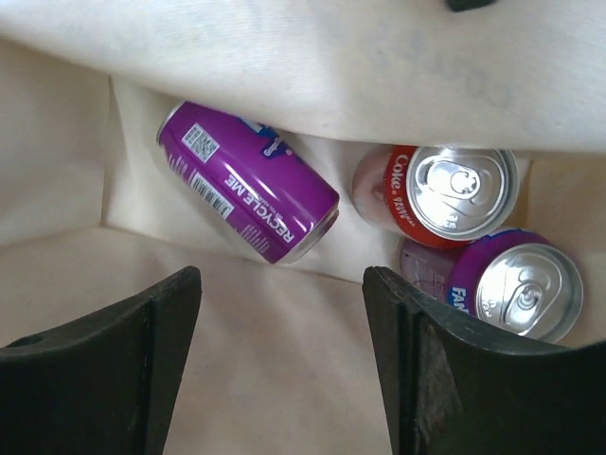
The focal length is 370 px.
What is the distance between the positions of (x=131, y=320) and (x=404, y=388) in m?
0.075

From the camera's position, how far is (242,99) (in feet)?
0.409

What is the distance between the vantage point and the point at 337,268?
28.7cm

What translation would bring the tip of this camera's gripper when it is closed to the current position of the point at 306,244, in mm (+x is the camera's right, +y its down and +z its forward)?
(10, -9, 78)

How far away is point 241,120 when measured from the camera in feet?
0.719

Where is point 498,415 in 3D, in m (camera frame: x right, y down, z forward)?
(0.032, 0.030, 0.061)

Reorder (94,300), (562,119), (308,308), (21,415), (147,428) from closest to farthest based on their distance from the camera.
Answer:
(21,415), (147,428), (562,119), (94,300), (308,308)

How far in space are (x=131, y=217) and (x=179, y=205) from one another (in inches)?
1.42

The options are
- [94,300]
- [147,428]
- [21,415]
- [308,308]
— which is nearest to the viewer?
[21,415]

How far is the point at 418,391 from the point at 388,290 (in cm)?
3.3

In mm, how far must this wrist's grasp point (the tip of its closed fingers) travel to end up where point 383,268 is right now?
39

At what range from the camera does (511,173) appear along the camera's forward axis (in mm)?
172

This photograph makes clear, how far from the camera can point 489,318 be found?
7.07 inches

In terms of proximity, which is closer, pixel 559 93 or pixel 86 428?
pixel 86 428

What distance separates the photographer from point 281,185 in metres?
0.220

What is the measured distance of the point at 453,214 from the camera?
0.568 ft

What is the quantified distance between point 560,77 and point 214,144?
6.52 inches

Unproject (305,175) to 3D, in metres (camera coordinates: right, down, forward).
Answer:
(0.001, -0.033, 0.226)

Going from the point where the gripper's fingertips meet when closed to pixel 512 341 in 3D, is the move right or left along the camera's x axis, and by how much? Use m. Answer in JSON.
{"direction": "right", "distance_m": 0.050}

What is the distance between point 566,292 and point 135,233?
0.885 ft

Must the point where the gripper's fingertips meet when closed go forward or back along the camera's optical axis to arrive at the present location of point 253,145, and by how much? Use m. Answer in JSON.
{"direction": "forward", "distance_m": 0.069}

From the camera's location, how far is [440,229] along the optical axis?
174 mm

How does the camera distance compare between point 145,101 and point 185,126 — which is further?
point 145,101

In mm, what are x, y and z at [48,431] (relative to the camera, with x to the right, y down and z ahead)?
(-42, 33, 61)

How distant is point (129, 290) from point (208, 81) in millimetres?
154

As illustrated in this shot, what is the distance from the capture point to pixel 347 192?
0.926 ft
